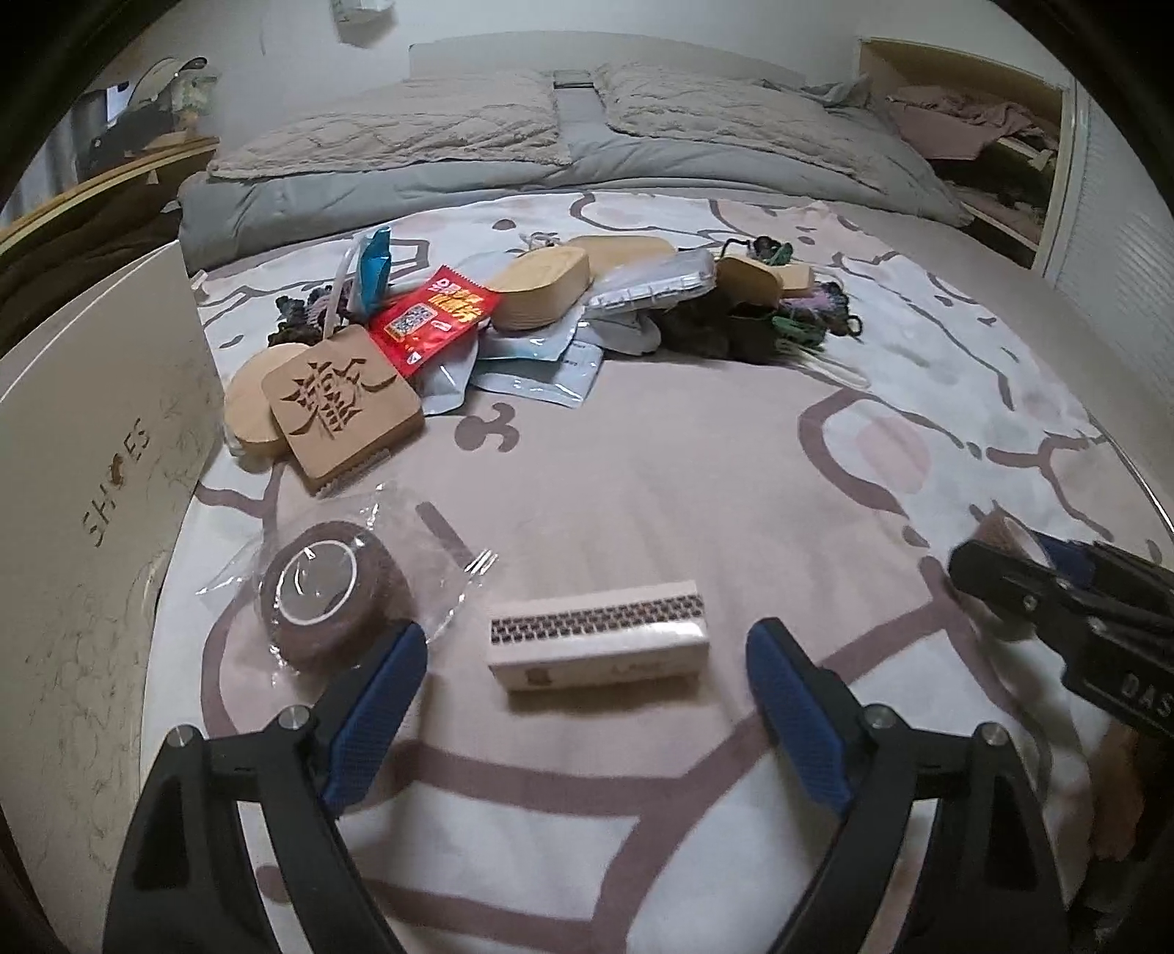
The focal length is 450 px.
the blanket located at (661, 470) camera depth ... 17.1 cm
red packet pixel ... (434, 323)
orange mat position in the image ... Not in view
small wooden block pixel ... (599, 646)
